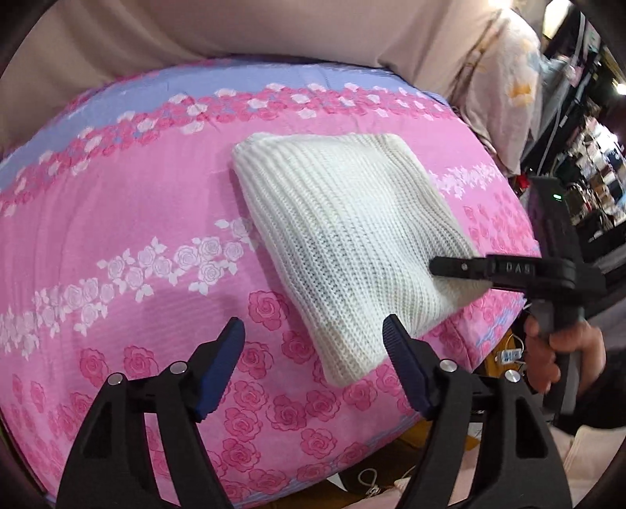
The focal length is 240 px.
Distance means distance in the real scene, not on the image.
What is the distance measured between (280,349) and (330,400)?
64 mm

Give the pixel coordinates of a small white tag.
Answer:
(509, 355)

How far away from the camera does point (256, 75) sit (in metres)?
0.393

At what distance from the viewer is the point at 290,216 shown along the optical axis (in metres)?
0.197

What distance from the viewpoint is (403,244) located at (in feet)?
0.697

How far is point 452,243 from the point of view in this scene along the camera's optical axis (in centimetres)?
21.3

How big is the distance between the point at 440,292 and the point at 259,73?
525mm

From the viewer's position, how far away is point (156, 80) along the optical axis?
32.8 centimetres

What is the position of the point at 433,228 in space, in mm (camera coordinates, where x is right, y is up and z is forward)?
(126, 29, 222)

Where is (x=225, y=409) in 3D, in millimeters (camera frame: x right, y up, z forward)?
(-68, -124, 157)

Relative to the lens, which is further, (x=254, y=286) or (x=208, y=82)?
(x=208, y=82)

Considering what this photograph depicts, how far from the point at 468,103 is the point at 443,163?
45.4 cm

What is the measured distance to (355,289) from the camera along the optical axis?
0.182 meters

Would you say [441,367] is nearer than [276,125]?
Yes

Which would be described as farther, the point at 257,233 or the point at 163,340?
the point at 257,233

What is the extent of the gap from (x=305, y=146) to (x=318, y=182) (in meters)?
0.053

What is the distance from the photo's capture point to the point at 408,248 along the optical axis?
213 millimetres

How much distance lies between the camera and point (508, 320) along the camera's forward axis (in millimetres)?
286
